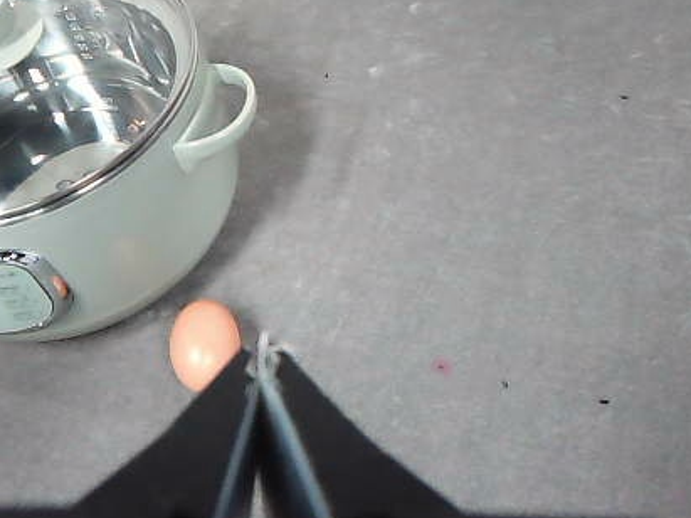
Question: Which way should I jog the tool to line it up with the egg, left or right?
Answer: left

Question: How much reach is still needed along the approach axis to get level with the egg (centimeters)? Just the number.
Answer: 27

